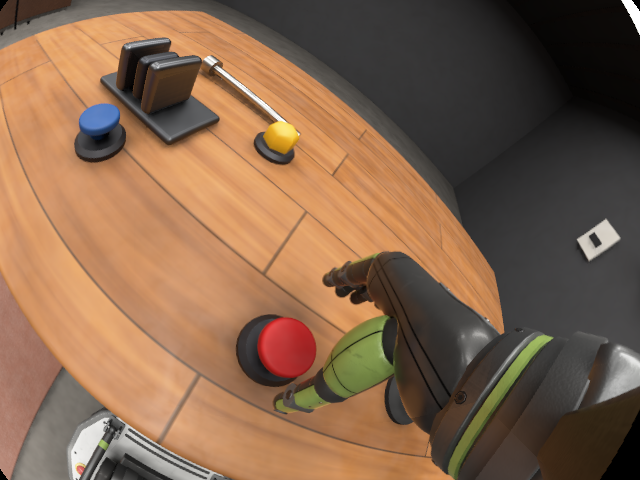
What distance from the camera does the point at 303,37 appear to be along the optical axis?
12.616 feet

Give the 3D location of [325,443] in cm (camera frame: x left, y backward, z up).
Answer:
(-0.6, -19.3, -22.3)

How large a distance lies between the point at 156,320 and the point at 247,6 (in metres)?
6.724

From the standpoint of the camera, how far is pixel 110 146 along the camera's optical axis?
0.618ft

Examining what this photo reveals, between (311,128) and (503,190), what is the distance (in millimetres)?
4403

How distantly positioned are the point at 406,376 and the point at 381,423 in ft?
0.878

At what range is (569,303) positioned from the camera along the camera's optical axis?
4.518ft

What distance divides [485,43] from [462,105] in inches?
60.24

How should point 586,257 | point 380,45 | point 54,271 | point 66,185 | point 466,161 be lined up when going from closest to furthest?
point 54,271, point 66,185, point 586,257, point 380,45, point 466,161

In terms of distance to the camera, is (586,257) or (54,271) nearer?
(54,271)

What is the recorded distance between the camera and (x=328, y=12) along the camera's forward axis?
10.880ft

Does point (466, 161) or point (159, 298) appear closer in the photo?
point (159, 298)

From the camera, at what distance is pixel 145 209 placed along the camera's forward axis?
0.206 meters

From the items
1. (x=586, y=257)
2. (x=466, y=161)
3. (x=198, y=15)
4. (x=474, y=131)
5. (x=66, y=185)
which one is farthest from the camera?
(x=466, y=161)

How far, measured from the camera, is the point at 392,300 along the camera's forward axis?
0.328 feet

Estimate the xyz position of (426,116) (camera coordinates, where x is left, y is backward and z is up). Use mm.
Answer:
(-2251, -4199, 2611)

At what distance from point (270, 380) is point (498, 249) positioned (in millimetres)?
3680

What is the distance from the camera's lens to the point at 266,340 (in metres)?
0.182

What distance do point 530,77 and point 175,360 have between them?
19.997ft

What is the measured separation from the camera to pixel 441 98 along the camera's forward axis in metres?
3.824

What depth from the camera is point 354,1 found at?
9.867 feet

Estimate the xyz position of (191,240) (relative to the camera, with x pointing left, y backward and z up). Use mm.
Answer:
(136, -226, -1)

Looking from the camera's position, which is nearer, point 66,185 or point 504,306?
point 66,185
